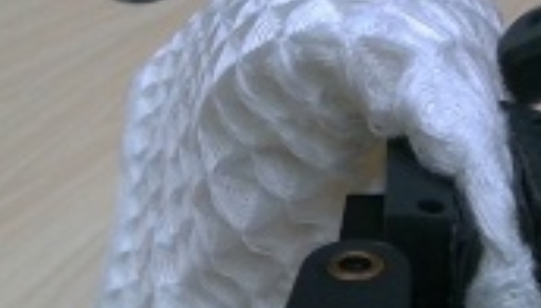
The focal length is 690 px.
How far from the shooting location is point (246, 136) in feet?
0.425

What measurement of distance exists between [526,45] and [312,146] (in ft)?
0.178

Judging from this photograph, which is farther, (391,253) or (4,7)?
(4,7)

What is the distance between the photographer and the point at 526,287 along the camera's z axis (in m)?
0.076

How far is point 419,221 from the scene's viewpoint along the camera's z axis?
0.078 m

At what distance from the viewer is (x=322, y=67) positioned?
4.35 inches

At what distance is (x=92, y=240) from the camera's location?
0.338 m

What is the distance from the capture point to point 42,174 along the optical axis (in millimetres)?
364

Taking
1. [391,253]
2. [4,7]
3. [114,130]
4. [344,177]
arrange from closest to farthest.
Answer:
[391,253] < [344,177] < [114,130] < [4,7]

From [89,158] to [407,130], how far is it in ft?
0.978

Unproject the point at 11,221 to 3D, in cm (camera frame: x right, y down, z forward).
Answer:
(-11.6, 3.1, 34.6)

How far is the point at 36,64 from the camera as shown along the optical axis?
419mm

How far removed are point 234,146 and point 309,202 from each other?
0.018 meters

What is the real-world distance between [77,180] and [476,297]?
30.6 cm

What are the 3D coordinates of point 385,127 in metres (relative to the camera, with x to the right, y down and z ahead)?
(0.017, -0.004, 0.097)

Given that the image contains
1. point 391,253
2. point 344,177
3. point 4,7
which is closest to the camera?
point 391,253

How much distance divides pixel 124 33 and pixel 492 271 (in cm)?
38.6

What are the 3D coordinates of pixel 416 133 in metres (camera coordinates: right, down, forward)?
(0.020, -0.003, 0.091)

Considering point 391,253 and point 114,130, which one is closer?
point 391,253

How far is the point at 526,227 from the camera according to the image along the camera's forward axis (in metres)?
0.082

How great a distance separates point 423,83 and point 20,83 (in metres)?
0.352

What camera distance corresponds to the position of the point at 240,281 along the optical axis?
15.1 cm
